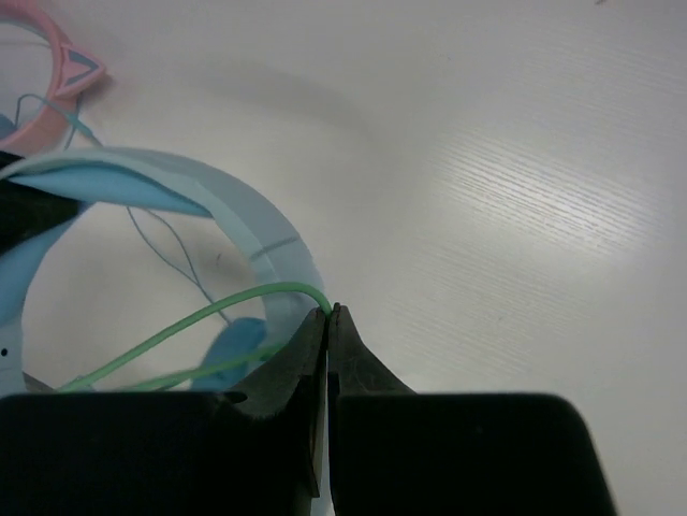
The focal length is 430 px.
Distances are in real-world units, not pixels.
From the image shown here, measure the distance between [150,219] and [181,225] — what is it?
0.033 metres

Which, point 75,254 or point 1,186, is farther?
point 75,254

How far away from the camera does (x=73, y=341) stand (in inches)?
16.20

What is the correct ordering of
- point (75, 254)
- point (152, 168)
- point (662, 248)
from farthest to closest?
point (75, 254)
point (662, 248)
point (152, 168)

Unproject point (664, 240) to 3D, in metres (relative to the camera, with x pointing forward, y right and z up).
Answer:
(0.328, 0.250, 0.016)

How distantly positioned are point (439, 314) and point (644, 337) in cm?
15.9

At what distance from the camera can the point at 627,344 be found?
33.2cm

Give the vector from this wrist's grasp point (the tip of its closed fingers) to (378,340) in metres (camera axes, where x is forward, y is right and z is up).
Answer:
(0.214, 0.033, -0.048)

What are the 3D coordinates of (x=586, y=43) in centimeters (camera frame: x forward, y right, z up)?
(33.7, 19.4, 17.5)

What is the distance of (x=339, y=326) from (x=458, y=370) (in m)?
0.260

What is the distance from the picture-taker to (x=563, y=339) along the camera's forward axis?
1.115 feet

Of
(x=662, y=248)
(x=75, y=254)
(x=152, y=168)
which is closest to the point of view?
(x=152, y=168)

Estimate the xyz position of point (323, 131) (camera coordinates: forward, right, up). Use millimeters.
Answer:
(372, -19, 113)

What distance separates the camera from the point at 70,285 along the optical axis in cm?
41.2

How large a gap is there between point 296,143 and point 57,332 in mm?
301

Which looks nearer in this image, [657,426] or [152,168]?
[152,168]

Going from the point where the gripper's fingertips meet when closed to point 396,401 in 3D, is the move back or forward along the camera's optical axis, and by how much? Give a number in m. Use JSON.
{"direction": "back", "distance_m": 0.116}

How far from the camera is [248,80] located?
383 mm

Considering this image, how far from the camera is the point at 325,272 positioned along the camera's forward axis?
37.1cm

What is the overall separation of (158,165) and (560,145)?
0.307 metres

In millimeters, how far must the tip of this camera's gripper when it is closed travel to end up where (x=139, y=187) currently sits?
97

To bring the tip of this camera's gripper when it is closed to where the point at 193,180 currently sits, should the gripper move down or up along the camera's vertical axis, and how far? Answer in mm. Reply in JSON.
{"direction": "up", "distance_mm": 50}

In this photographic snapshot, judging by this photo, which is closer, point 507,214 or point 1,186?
point 1,186

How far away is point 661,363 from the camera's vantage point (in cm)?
32.8

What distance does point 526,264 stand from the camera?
1.130ft

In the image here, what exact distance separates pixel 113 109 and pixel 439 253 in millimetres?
337

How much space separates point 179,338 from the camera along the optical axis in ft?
1.290
